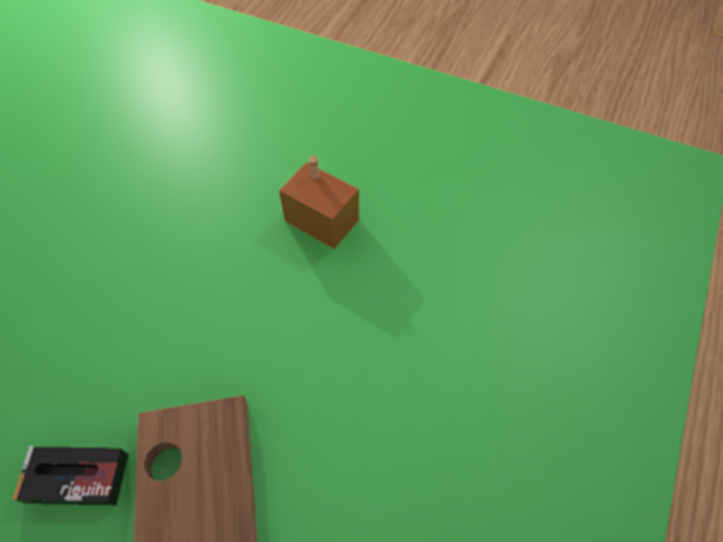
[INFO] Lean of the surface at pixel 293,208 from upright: 0°
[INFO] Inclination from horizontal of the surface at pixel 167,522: 0°
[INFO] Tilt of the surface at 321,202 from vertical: 89°
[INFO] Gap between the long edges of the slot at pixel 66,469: 0.009m
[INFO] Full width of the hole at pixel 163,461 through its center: 0.028m
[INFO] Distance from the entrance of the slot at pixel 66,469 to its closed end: 0.012m
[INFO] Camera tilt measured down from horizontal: 58°
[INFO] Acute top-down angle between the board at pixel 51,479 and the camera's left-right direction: 1°
